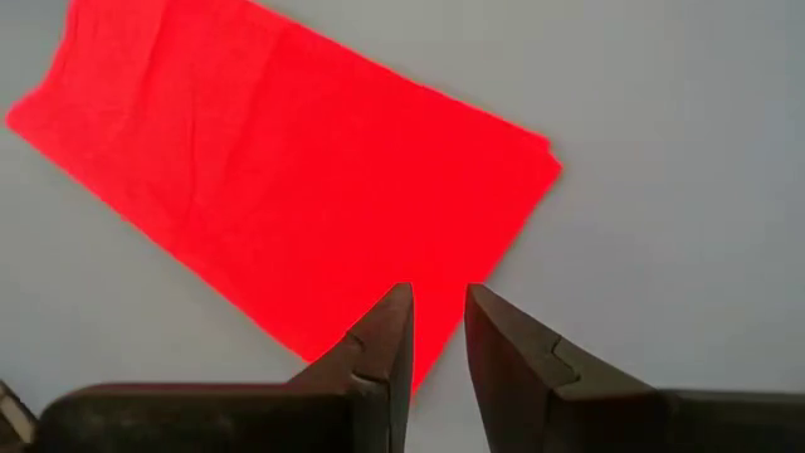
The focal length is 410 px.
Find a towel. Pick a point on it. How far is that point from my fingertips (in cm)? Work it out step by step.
Where the fingertips would meet: pixel (443, 300), depth ≈ 10.9 cm
Towel: pixel (277, 176), depth ≈ 31.6 cm
Ahead = object depth - fingertip depth = 31.6 - 10.9 = 20.7 cm
Right of the fingertips ≈ -10.7 cm
Down from the fingertips ≈ -5.9 cm
Total distance = sqrt(ahead^2 + right^2 + down^2) = sqrt(20.7^2 + (-10.7)^2 + (-5.9)^2) = 24.0 cm
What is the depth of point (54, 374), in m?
0.42
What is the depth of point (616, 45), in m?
0.24
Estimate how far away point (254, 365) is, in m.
0.34
